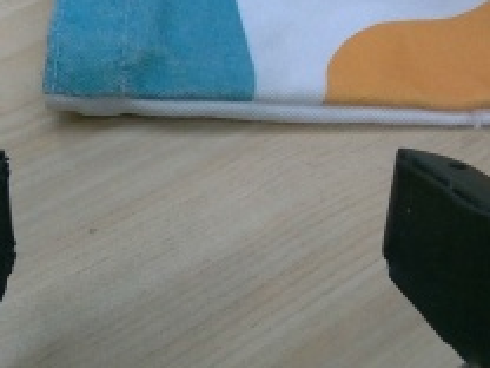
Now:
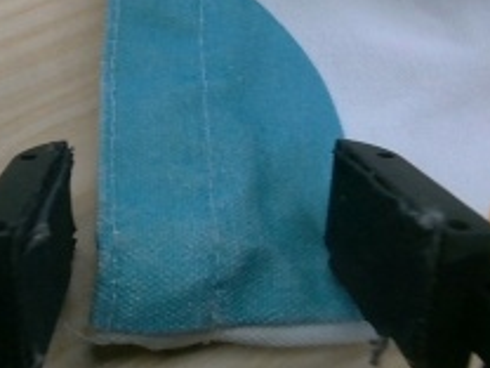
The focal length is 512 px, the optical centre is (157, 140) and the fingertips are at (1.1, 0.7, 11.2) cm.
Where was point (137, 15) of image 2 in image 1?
out of view
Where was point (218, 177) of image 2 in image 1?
[133, 12]
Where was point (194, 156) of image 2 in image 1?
[117, 2]
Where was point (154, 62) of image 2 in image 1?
out of view
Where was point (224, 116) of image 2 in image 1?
out of view
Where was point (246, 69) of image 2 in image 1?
out of view
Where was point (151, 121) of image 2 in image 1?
out of view
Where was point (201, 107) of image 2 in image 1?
out of view
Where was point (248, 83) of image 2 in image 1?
out of view
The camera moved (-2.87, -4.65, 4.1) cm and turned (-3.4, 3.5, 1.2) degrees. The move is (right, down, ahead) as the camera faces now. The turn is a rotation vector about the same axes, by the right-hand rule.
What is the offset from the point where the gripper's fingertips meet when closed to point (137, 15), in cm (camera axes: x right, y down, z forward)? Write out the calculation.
Same point in image 1: out of view, so can't triangulate
Depth by eye ≈ 12.0 cm
Right of the camera = (x - centre x) × depth / focal length = (137 - 157) × 12.0 / 512 = -0.5 cm
Down from the camera = (y - centre y) × depth / focal length = (15 - 140) × 12.0 / 512 = -2.9 cm
From the fingertips = (right, down, depth) - fingertips = (-0.5, -2.9, 12.0) - (1.1, 0.7, 11.2) = (-1.6, -3.6, 0.8) cm
Between the fingers? no
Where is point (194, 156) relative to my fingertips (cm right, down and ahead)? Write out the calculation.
Same point in image 1: (117, 2)
Lens distortion: small
Without the rotation = (117, 2) rotated by (3.4, -3.5, -1.2) degrees = (81, -31)
Shift in y = -31 - 156 = -187 px
Pixels from centre = -31 - 140 = -171 px
Depth = (focal length × move down - pixels from centre × move ahead) / shift = (512 × (-4.65) - (-171) × 4.1) / (-187) = (-2380.8 - (-701.1)) / (-187) = -1679.7 / (-187) = 9.0 cm
Right of the camera = (x - centre x) × depth / focal length = (194 - 157) × 9.0 / 512 = 0.7 cm
Down from the camera = (y - centre y) × depth / focal length = (156 - 140) × 9.0 / 512 = 0.3 cm
From the fingertips = (right, down, depth) - fingertips = (0.7, 0.3, 9.0) - (1.1, 0.7, 11.2) = (-0.4, -0.4, -2.2) cm
Between the fingers? maybe
